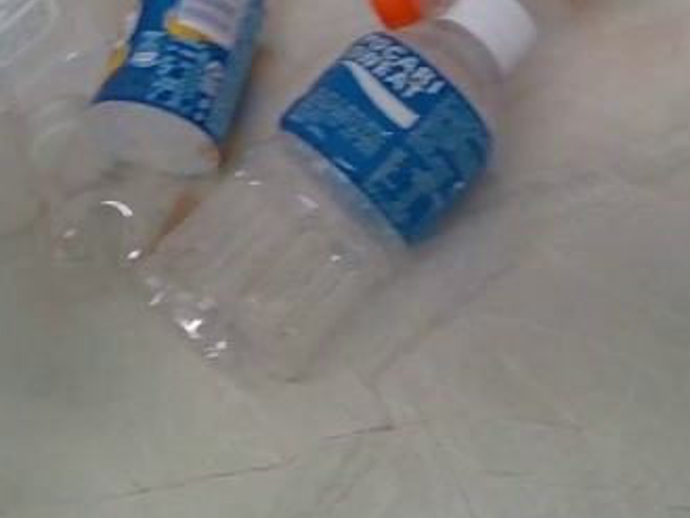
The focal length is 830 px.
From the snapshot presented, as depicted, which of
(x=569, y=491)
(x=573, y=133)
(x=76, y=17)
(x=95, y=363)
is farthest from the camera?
(x=76, y=17)

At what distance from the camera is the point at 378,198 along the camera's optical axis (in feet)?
0.85

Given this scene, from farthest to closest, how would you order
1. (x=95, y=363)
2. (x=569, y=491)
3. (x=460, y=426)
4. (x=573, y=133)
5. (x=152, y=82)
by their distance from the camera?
(x=95, y=363) → (x=152, y=82) → (x=573, y=133) → (x=460, y=426) → (x=569, y=491)

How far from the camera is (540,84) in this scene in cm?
31.0

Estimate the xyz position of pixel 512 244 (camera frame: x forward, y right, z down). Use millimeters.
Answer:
(287, 58, -5)

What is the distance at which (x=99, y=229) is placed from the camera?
32.6cm

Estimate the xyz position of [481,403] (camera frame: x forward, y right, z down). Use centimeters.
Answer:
(26.9, 4.3, 4.6)

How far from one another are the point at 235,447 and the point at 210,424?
1.5 cm

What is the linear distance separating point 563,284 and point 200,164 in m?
0.15

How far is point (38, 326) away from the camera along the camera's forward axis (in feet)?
1.20

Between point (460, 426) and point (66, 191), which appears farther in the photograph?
point (66, 191)

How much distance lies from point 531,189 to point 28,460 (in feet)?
0.73

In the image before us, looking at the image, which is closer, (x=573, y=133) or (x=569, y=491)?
(x=569, y=491)

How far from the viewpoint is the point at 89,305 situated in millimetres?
358

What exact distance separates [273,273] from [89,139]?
0.385 feet

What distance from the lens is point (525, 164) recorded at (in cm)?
29.9

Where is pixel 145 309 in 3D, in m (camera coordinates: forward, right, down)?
(0.344, -0.082, 0.020)

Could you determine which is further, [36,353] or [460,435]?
[36,353]

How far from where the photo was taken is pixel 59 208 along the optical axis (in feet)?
1.09

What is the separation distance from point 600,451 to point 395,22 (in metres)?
0.18

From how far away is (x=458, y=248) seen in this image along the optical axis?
29.6 centimetres

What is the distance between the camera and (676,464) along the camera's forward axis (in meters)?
0.24

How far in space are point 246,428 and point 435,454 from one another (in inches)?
2.80
